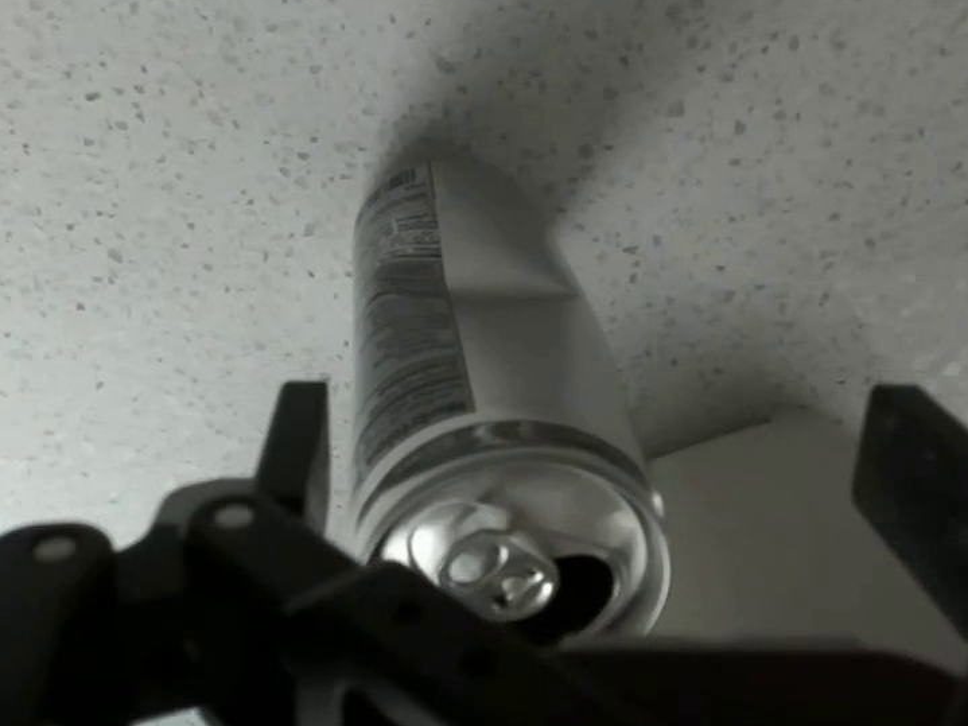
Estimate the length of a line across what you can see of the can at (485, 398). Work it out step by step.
Actual size ≈ 5.2 cm
Opposite edges: (356, 398), (624, 398)
Size in pixels = 624 − 356 = 268 px
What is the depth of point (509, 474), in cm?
16.5
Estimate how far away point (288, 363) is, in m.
0.322
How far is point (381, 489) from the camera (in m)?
0.170
